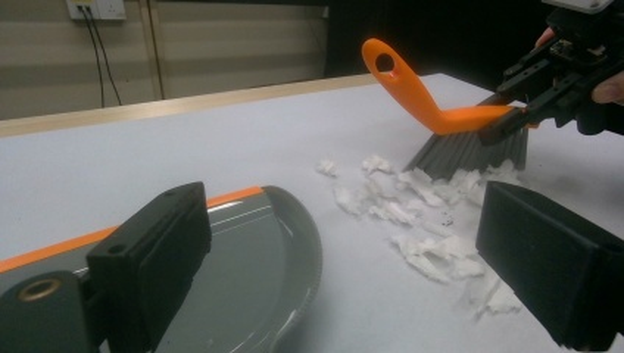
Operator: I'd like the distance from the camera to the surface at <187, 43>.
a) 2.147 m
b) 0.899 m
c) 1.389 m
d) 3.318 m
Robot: c
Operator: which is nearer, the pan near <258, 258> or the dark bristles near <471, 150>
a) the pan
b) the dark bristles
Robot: a
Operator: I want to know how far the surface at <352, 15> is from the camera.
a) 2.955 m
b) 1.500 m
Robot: b
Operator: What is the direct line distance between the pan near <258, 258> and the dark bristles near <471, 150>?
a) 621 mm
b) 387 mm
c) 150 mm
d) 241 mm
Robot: d
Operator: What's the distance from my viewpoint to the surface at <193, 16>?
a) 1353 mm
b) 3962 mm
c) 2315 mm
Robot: a
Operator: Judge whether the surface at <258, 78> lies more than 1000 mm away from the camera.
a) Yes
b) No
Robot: a
